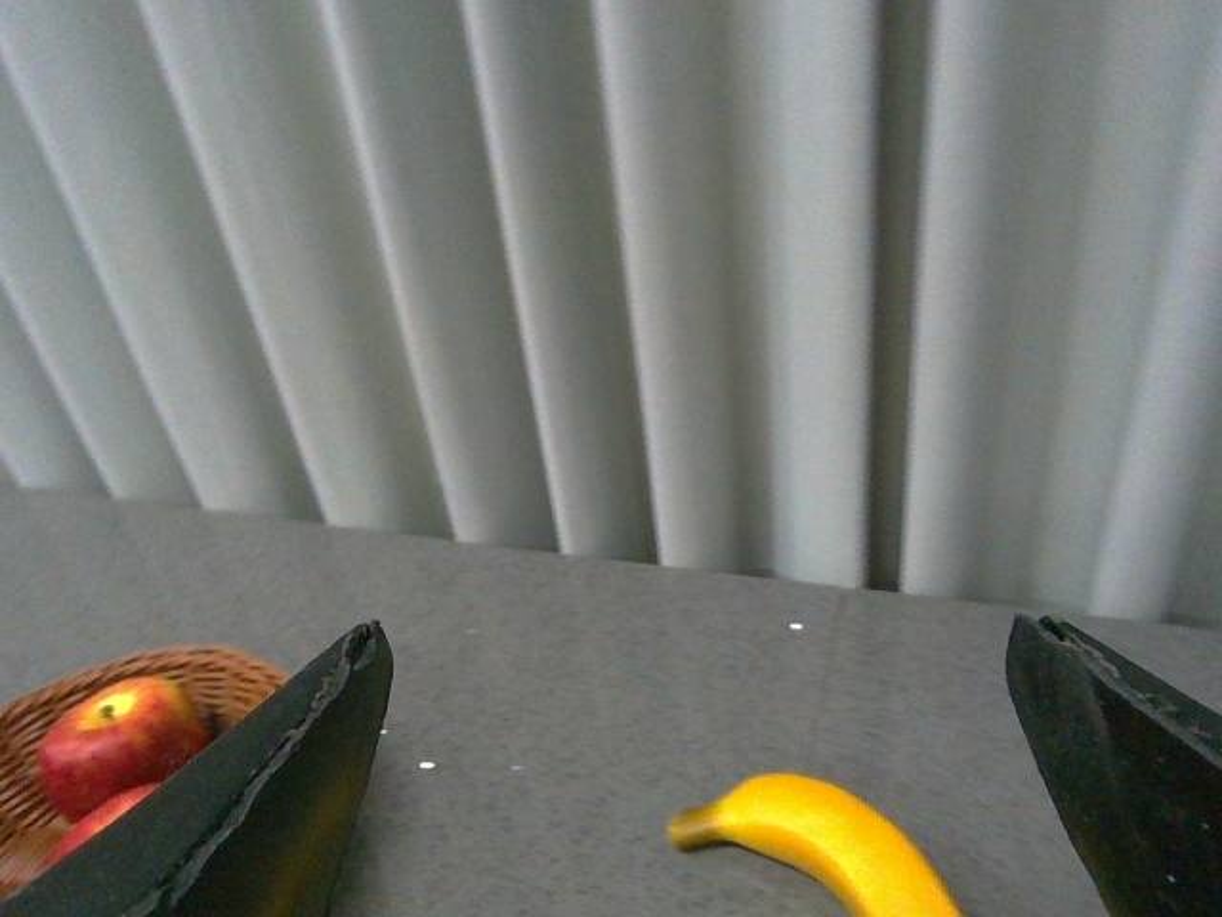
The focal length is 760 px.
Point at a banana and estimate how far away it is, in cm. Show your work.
Location: (795, 820)
Edge pixels: (715, 801), (945, 888)
Span in pixels = sqrt((945 - 715)^2 + (888 - 801)^2) = 246 px
True span ≈ 10.5 cm
Distance = focal length * true span / span in pixels = 760 * 10.5 / 246 = 32.4 cm
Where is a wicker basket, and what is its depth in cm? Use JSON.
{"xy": [226, 682], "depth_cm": 43.5}
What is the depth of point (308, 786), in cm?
7.9
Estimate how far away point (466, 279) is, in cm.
54.0
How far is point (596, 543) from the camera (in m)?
0.61
